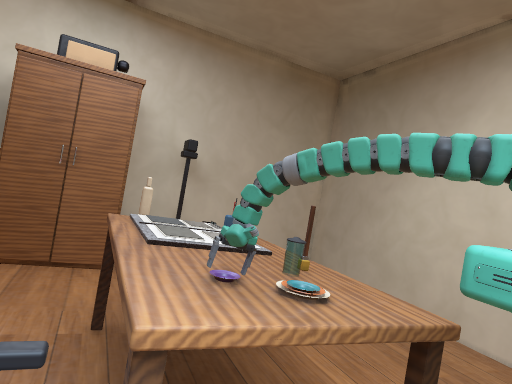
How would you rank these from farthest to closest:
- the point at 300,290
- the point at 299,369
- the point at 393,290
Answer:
the point at 393,290 > the point at 299,369 > the point at 300,290

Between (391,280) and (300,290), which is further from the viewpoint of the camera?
(391,280)

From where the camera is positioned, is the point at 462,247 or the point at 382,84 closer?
the point at 462,247

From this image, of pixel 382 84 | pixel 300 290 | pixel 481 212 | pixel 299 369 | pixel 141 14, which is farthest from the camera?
pixel 382 84

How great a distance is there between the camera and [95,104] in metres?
3.405

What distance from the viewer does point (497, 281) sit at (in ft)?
1.956

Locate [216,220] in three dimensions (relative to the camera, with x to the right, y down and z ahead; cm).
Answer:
(-54.7, 39.5, 481.0)

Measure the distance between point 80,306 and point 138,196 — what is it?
1.993 m

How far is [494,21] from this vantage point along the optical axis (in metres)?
3.324

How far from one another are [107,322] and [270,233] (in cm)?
308.8

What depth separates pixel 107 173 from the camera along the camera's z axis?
3.490 metres

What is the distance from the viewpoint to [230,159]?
4.838 metres

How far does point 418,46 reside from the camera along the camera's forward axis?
4043mm

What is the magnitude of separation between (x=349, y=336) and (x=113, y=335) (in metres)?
1.813

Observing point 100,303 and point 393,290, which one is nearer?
point 100,303

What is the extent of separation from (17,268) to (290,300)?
312.9cm

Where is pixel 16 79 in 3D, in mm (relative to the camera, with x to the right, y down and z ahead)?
(-2159, -1014, 3128)

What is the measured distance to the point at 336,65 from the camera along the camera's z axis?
497.9 cm

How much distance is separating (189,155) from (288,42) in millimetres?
1966

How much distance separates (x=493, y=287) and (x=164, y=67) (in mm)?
4457

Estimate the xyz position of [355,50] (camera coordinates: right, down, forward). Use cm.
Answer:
(126.6, -180.0, 441.5)

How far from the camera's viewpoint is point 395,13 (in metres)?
3.472

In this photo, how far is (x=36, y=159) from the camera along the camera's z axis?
323.1 cm
